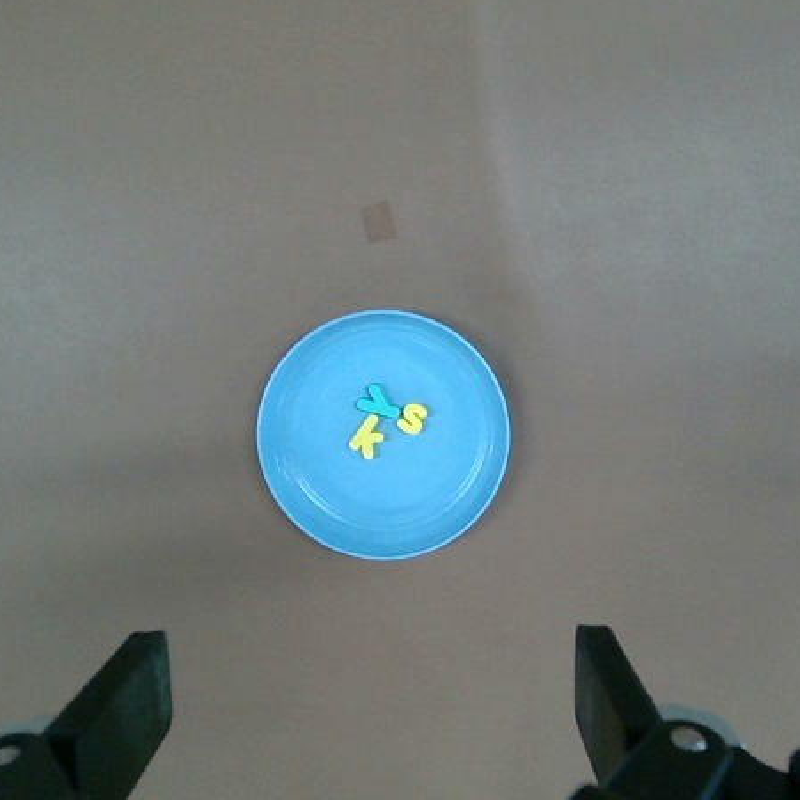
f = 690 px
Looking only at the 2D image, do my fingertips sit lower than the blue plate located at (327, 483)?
yes
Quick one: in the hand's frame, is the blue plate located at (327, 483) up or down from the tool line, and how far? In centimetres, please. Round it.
down 5 cm
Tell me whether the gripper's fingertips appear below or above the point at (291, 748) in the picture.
above
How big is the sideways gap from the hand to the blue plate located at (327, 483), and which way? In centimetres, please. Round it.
left 6 cm
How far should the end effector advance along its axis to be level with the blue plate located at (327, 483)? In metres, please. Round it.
0.39 m
